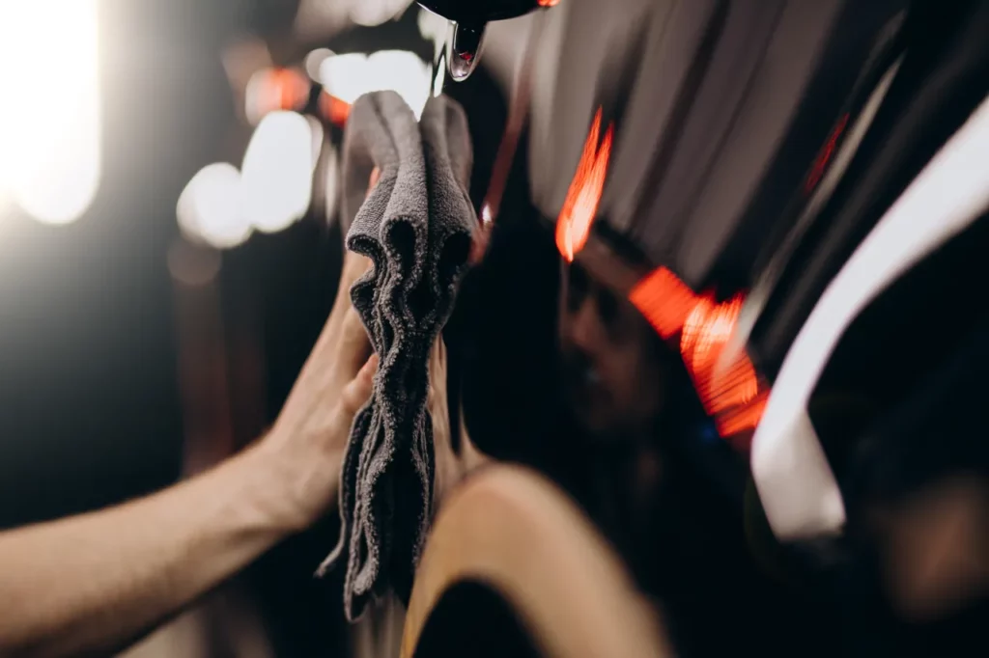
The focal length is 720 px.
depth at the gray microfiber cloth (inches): 12.9
